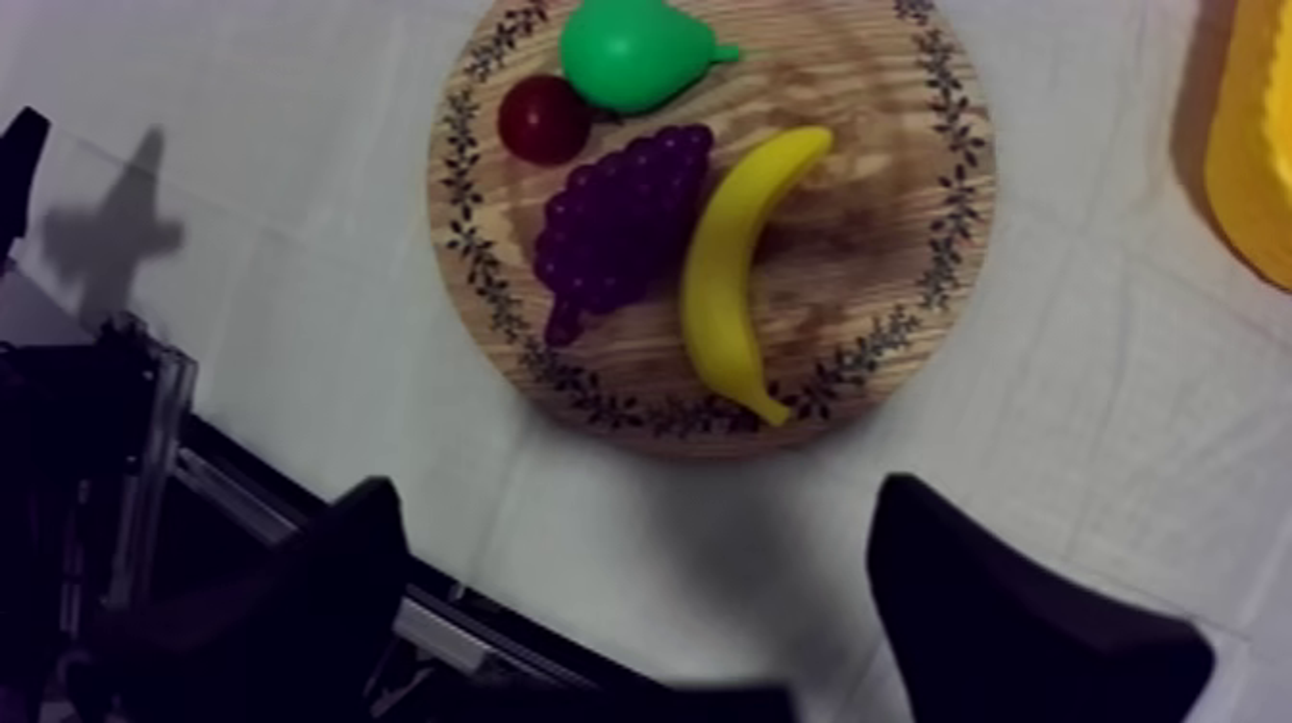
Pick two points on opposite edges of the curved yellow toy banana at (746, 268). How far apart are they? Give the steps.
True span ~ 12.8 cm
Edges: (727, 397), (767, 139)
Span in the image = sqrt((767 - 727)**2 + (397 - 139)**2) = 261 px
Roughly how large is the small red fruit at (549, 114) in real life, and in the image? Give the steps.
True span ~ 4.5 cm
Edges: (512, 154), (571, 91)
Span in the image = sqrt((571 - 512)**2 + (154 - 91)**2) = 86 px
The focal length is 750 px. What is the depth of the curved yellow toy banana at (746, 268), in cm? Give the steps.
Depth = focal length * true span / span in the image = 750 * 12.8 / 261 = 36.8 cm
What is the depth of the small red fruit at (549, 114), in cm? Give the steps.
Depth = focal length * true span / span in the image = 750 * 4.5 / 86 = 39.2 cm
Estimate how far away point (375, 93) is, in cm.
41.9
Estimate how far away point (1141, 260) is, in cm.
35.1
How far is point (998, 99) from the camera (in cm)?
36.1
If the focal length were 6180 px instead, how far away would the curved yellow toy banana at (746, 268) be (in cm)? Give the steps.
Depth = focal length * true span / span in the image = 6180 * 12.8 / 261 = 303.1 cm
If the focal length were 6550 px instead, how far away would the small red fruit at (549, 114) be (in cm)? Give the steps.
Depth = focal length * true span / span in the image = 6550 * 4.5 / 86 = 342.7 cm
